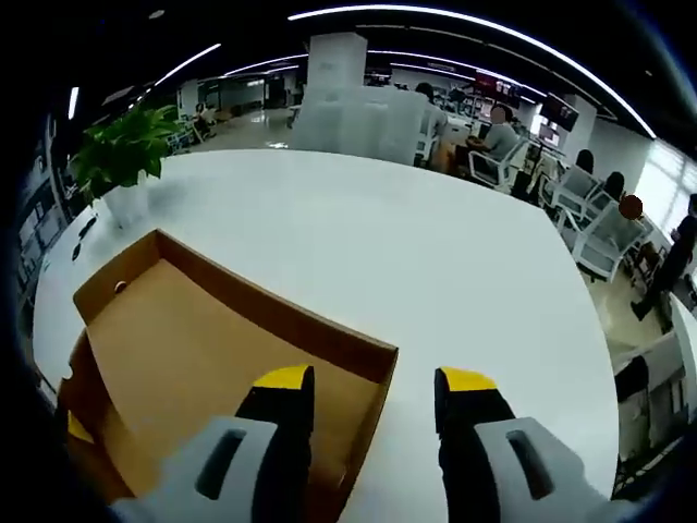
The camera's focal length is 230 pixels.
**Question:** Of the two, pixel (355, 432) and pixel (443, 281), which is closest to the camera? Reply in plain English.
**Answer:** Looks like pixel (355, 432).

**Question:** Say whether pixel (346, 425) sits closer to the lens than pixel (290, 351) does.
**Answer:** Yes.

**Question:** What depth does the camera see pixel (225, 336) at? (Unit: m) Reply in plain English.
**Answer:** Depth: 0.157 m.

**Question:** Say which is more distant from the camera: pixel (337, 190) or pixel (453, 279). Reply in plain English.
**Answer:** Looks like pixel (337, 190).

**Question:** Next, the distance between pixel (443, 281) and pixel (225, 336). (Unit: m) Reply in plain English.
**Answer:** That's roughly 0.278 m.

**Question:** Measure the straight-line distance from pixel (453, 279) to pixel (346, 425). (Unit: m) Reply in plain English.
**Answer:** My estimate is 0.256 m.

